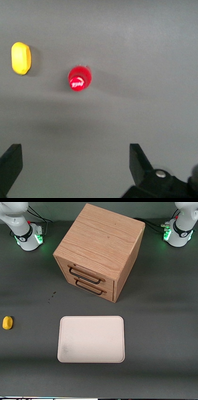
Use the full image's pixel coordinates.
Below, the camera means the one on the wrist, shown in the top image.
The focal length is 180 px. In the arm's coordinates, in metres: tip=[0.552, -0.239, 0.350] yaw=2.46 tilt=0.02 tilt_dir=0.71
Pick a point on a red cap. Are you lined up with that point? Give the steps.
Red cap: at (79, 77)
Where the gripper would land: (82, 85)
Offset right in the picture ≈ -0.001 m
Offset up in the picture ≈ 0.039 m
Picture right, in the arm's axes = (cos(yaw), sin(yaw)) = (cos(2.46), sin(2.46)) = (-0.777, 0.630)
Picture up, in the arm's axes = (-sin(yaw), cos(yaw)) = (-0.630, -0.777)
Move = offset right * picture right + offset up * picture up = -0.001 * (-0.777, 0.630) + 0.039 * (-0.630, -0.777) = (-0.024, -0.031) m
Target = tip + move = (0.552, -0.239) + (-0.024, -0.031) = (0.528, -0.270) m
Distance to move = sqrt((-0.024)^2 + (-0.031)^2) = 0.039 m
Lined up (within 0.02 m)? 0.039 >= 0.02, so no
